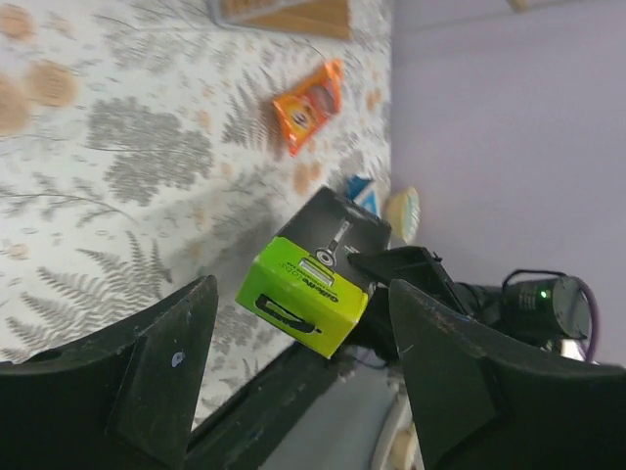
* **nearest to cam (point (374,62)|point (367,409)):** Point (374,62)
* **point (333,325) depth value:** 31.0 cm
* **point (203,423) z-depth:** 42.8 cm
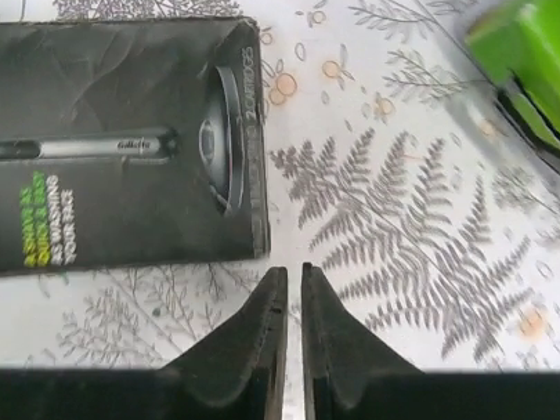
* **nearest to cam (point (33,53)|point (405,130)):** Point (33,53)
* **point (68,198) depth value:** 21.1 cm
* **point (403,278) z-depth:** 28.1 cm
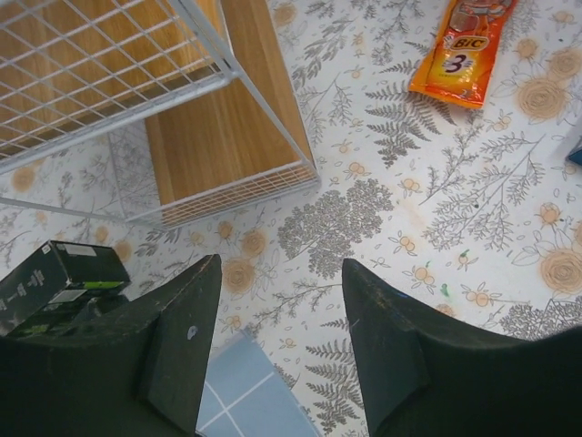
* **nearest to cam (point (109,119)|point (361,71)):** Point (109,119)
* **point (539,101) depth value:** 35.5 cm
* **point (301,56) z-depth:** 42.3 cm
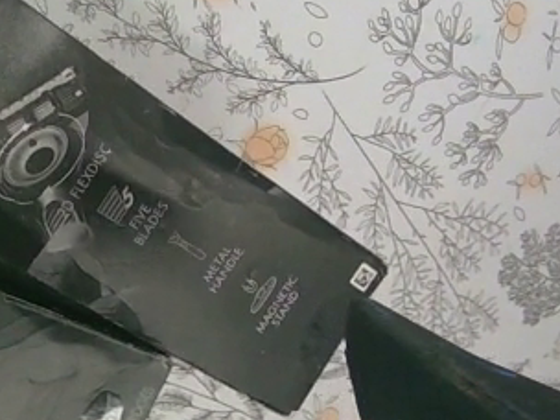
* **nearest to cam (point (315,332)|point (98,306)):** Point (98,306)
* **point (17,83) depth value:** 15.3 cm
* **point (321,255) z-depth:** 20.6 cm
